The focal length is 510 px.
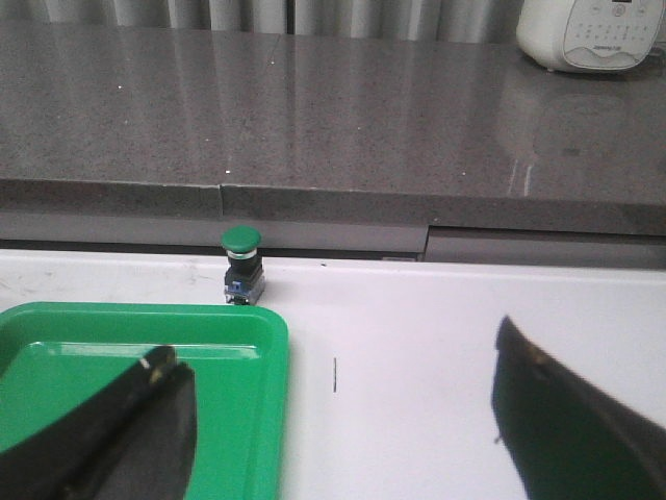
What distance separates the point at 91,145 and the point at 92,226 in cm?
9.4

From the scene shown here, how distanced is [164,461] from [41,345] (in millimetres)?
428

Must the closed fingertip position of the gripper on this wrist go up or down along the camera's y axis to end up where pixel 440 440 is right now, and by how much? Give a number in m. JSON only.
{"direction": "down", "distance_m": 0.125}

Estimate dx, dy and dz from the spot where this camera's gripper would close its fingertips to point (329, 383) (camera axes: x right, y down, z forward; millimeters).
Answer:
(-3, 93, 324)

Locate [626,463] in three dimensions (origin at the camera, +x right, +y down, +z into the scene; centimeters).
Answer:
(3.9, 2.9, 6.8)

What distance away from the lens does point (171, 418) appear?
104mm

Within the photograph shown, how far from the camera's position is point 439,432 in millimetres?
406

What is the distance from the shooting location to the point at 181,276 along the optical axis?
1.806ft

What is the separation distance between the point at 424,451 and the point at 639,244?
362 millimetres

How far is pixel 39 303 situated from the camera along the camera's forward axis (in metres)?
0.463

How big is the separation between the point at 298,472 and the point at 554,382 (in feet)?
1.069

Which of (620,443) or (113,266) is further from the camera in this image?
(113,266)

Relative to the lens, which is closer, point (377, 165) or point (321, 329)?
point (321, 329)

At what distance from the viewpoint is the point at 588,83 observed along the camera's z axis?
848 millimetres

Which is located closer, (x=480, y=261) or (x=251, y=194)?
(x=251, y=194)

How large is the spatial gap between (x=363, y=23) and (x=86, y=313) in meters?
0.854

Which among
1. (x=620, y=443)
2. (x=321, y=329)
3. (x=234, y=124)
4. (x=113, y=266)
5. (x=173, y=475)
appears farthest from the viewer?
(x=234, y=124)

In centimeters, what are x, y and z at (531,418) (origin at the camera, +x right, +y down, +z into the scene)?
(3.8, 3.4, 9.6)

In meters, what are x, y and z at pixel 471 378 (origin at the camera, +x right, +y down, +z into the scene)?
(0.124, 0.123, 0.451)

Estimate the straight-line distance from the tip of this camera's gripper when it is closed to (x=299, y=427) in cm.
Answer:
31.3

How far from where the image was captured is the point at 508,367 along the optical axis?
10.5 cm

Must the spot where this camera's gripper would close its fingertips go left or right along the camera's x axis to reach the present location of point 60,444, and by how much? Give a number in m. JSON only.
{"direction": "left", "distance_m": 0.042}

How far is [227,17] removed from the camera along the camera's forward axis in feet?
3.470

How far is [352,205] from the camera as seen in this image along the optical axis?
53.7 cm

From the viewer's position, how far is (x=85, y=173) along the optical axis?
53.3 cm

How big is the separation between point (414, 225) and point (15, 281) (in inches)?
16.61

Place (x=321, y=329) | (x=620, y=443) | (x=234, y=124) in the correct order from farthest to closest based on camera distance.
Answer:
(x=234, y=124)
(x=321, y=329)
(x=620, y=443)
